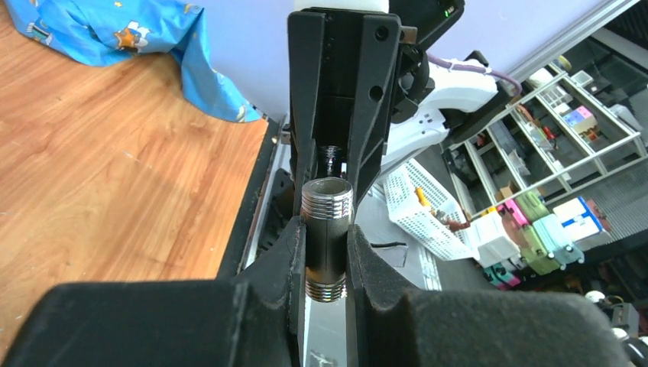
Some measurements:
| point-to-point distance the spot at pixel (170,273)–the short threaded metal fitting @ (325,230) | 0.36 m |
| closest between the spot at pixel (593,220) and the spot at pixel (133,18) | the spot at pixel (133,18) |
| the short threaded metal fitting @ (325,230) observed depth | 0.12 m |
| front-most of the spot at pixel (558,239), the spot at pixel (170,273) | the spot at pixel (170,273) |
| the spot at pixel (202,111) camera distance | 0.61 m |
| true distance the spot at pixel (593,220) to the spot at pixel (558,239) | 0.37 m |
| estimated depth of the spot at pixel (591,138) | 3.91 m |
